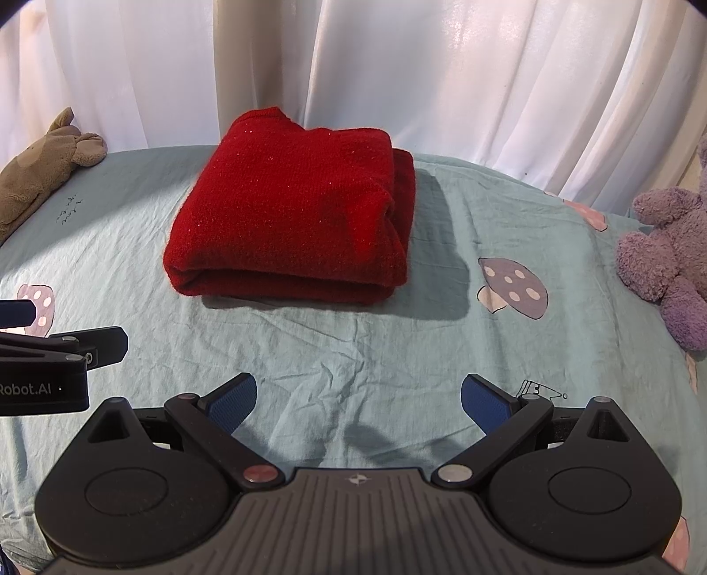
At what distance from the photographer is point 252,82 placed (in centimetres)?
42.7

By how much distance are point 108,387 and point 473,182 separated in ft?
1.770

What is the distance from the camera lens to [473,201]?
0.442m

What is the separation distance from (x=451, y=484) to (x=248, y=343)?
25.9 cm

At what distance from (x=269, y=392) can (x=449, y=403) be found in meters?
0.153

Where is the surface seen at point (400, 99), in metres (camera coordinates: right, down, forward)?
(0.068, -0.324, 0.462)

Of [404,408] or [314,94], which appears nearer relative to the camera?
[404,408]

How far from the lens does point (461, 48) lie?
1.219 feet

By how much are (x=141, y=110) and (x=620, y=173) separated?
937 millimetres

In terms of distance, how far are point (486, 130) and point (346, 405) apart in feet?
1.627

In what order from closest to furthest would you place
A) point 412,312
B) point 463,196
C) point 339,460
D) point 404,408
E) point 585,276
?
1. point 339,460
2. point 404,408
3. point 412,312
4. point 585,276
5. point 463,196

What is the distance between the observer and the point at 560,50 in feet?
1.064

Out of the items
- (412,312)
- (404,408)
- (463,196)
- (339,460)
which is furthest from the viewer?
(463,196)

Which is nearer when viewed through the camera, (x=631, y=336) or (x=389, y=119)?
(x=631, y=336)

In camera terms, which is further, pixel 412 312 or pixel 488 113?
pixel 488 113

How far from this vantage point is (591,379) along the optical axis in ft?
0.909

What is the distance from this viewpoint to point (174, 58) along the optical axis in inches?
14.43

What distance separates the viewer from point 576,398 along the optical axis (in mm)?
276

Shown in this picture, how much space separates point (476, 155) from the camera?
533mm

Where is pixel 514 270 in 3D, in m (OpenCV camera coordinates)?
(0.192, -0.036, 0.374)

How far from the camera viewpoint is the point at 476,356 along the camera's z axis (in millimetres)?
299

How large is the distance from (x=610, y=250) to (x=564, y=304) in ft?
0.656

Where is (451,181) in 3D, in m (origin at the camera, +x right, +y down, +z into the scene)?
(0.141, -0.178, 0.462)
